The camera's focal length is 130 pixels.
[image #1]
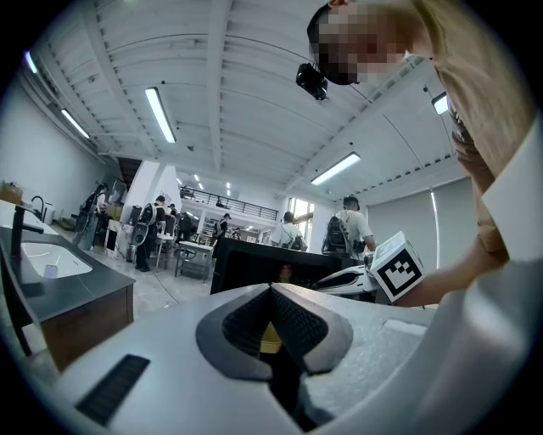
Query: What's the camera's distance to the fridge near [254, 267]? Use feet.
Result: Approximately 1.9 ft
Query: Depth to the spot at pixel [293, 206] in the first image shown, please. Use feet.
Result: Approximately 15.7 ft
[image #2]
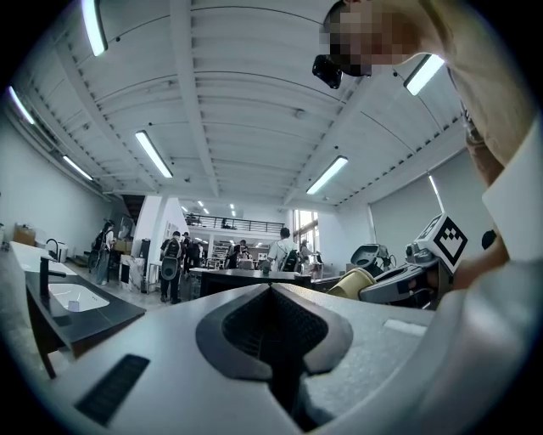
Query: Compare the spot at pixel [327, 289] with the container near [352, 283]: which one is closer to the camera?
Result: The container near [352, 283]
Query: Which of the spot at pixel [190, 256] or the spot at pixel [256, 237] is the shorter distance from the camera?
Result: The spot at pixel [190, 256]
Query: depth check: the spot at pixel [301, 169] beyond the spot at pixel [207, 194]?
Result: No
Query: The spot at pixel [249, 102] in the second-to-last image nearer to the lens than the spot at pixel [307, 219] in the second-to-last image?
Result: Yes
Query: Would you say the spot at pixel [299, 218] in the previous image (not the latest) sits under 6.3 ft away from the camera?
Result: No
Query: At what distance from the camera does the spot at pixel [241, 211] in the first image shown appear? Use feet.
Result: Approximately 14.4 ft
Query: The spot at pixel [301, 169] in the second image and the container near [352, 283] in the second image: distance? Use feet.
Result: Approximately 8.9 ft
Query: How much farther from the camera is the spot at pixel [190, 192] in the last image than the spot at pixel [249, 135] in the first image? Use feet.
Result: 3.6 ft
